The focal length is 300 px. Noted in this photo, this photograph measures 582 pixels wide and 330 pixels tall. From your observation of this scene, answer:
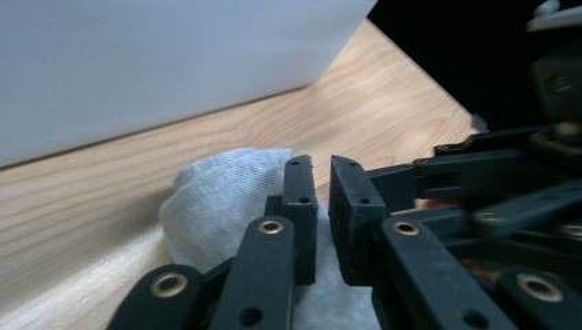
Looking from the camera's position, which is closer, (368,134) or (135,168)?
(135,168)

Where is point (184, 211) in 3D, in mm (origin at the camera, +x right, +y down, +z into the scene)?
(-32, 14, 91)

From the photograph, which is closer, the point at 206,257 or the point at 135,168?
the point at 206,257

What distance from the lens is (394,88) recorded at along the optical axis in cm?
31.4

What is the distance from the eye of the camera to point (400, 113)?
28.2 cm

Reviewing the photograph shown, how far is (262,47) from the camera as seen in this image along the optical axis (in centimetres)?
14.1

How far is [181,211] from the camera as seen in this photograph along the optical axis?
9.1 centimetres

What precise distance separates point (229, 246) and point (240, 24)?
8.4 cm

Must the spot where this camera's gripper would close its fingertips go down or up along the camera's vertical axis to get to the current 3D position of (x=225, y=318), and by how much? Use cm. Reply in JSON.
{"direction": "down", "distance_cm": 1.7}

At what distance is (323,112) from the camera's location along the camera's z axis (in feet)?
0.712

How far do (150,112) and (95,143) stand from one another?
0.025 meters

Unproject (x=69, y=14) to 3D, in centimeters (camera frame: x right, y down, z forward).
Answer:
(-5.4, -3.7, 7.2)

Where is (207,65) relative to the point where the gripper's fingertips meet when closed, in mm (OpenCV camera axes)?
(-44, -49, 10)

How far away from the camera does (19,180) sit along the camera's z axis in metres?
0.099

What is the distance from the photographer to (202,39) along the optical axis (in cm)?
10.9

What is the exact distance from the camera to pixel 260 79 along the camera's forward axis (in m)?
0.164

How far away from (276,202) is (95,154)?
80mm

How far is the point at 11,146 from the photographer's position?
0.091m

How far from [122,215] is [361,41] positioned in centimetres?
33.0

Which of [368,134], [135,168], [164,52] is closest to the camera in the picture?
[164,52]

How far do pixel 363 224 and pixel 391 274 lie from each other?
1.5cm

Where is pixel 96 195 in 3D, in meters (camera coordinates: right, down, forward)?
(-0.071, 0.011, 0.108)

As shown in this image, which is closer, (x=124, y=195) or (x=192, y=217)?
(x=192, y=217)

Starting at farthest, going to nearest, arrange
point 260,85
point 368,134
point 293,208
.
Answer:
point 368,134 → point 260,85 → point 293,208

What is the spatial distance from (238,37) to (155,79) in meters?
0.037

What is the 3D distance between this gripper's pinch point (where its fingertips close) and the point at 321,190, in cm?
5.4

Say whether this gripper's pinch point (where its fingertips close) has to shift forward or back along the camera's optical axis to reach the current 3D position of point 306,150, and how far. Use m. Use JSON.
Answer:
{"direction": "forward", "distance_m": 0.068}
